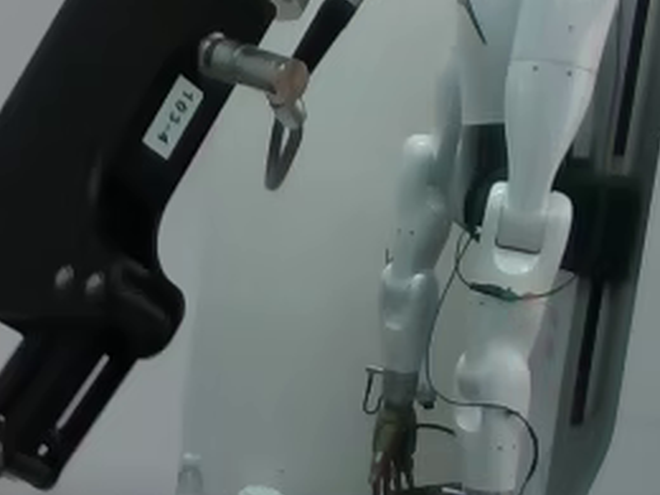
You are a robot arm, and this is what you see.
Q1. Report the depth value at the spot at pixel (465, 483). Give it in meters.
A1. Roughly 1.916 m from the viewpoint.

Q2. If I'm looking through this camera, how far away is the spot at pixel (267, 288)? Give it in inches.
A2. It's 104.5 in away.

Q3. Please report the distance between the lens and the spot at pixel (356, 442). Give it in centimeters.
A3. Close to 269.9 cm.

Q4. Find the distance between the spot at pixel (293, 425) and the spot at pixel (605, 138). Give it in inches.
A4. Estimated: 33.5 in.

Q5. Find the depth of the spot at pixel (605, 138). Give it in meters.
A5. Somewhere near 2.118 m.

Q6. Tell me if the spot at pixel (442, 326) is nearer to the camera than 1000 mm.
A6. no

